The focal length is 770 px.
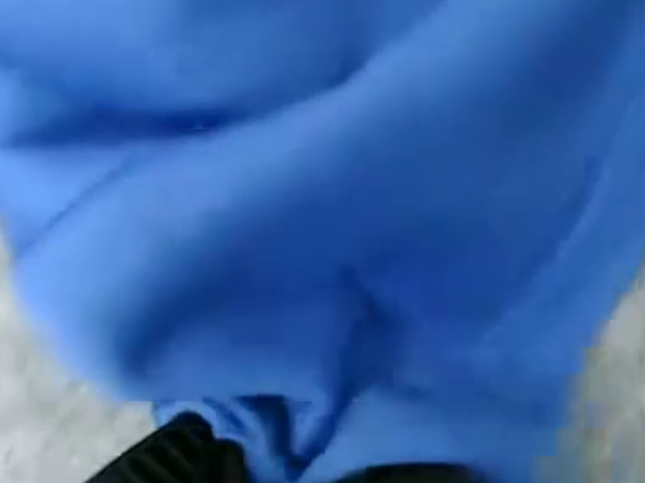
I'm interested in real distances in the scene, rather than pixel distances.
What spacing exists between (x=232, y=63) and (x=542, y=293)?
0.068 metres

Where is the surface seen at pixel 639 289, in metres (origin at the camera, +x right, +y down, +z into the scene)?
(0.057, 0.009, 0.143)

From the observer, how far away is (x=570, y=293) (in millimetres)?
141

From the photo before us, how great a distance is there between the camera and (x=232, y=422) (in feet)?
0.394

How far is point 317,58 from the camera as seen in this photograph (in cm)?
13.0

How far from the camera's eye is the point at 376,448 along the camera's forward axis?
0.116 metres

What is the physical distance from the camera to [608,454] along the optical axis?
14.9cm

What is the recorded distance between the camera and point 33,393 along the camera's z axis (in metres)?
0.137

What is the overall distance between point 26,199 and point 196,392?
43 mm

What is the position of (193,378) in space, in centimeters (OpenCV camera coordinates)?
(-2.1, 2.2, 12.5)

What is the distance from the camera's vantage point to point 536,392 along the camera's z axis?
5.46 inches

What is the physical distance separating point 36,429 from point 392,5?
97 mm

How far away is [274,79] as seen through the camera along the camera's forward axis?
129mm

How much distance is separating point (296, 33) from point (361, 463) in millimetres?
70

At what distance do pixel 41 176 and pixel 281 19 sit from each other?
0.047 m

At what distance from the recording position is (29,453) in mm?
138

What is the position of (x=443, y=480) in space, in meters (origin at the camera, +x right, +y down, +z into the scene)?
(0.017, 0.033, 0.106)
